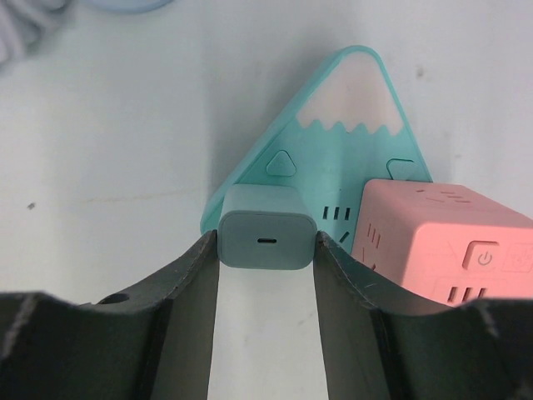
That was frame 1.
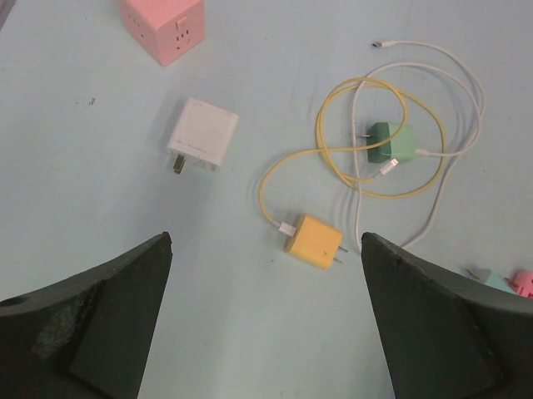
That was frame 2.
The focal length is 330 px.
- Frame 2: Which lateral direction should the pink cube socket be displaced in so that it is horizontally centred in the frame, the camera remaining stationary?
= right
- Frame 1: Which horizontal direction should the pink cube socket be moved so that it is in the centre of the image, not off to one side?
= left
